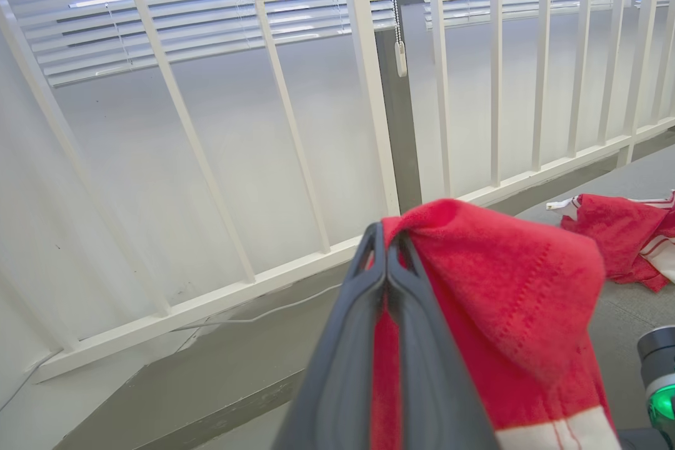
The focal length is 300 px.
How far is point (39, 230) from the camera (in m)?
0.589
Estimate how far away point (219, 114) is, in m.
0.811
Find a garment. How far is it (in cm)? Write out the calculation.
Position in the image: (645, 232)
Opposite edges: (625, 199), (629, 282)
Size in the image = sqrt((629 - 625)^2 + (282 - 199)^2) = 83 px
True size ≈ 12.5 cm
Distance from the camera = focal length * true size / size in the image = 300 * 12.5 / 83 = 45.2 cm
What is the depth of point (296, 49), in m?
0.838
